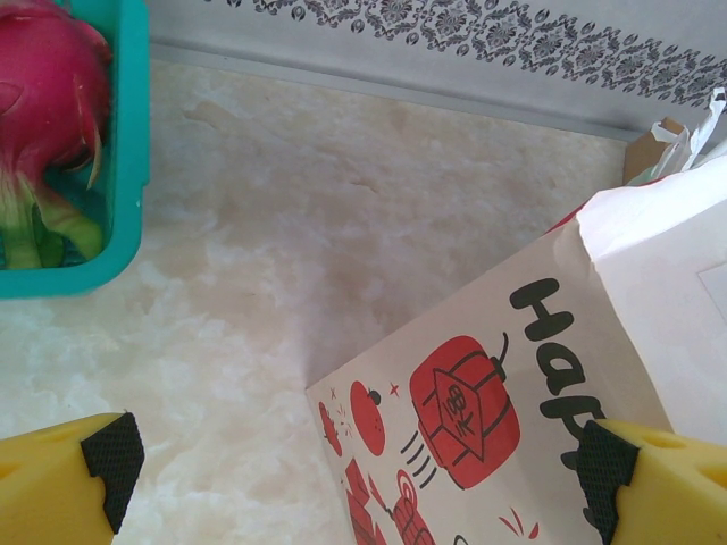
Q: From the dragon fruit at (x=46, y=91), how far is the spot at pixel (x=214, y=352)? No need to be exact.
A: My estimate is 8 in.
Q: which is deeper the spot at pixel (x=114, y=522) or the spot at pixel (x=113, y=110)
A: I'd go with the spot at pixel (x=113, y=110).
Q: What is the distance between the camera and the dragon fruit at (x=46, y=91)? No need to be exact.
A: Close to 10 in.
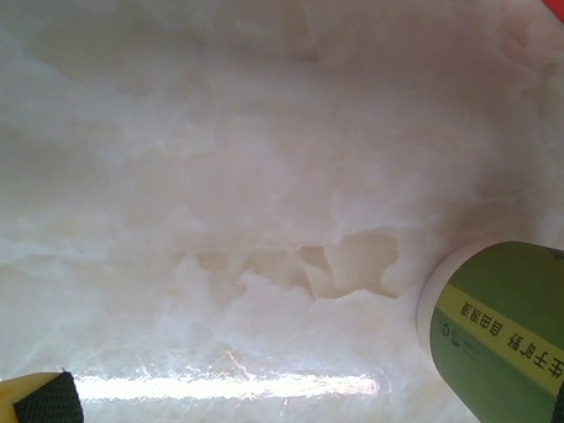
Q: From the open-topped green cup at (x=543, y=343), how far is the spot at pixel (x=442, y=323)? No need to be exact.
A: My estimate is 2 in.
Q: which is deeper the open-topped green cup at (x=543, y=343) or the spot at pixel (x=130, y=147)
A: I'd go with the spot at pixel (x=130, y=147).
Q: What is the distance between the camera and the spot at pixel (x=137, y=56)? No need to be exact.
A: Close to 6 in.
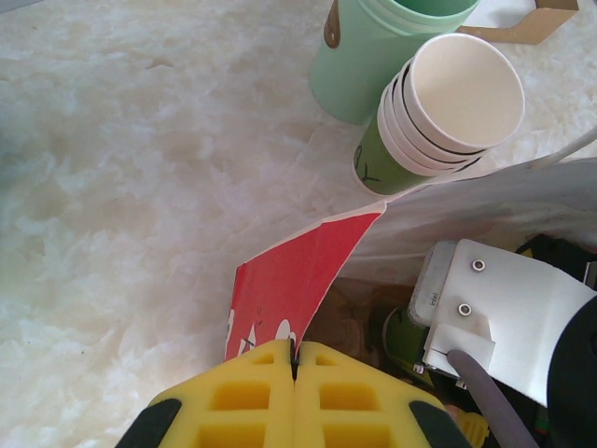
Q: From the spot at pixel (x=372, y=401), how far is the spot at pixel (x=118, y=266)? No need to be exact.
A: My estimate is 12 in.
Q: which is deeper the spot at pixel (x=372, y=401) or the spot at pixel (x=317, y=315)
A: I'd go with the spot at pixel (x=317, y=315).
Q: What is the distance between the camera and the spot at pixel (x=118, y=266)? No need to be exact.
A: Close to 13 in.
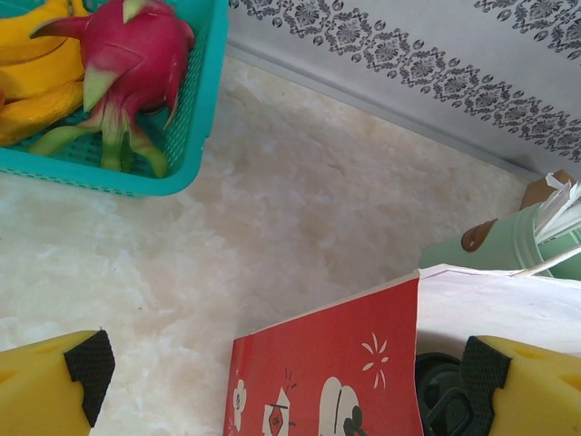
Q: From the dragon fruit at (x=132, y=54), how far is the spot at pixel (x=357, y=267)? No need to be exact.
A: My estimate is 13 in.
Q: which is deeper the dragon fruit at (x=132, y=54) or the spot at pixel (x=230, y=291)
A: I'd go with the spot at pixel (x=230, y=291).
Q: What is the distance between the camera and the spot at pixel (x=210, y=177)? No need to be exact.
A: Close to 16 in.
